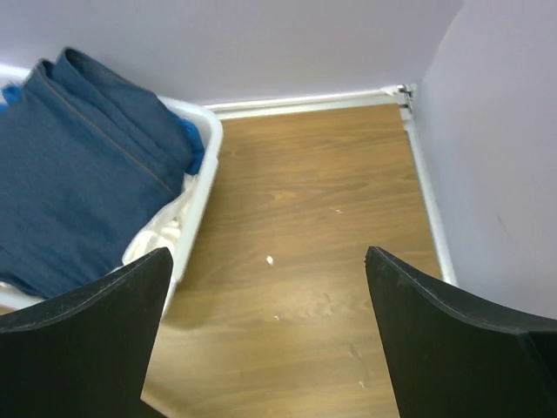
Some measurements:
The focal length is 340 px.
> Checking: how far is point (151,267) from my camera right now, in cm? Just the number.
12.7
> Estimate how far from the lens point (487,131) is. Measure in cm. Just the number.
36.6
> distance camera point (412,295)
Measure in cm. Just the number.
9.6
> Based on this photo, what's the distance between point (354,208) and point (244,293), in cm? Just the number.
19.0
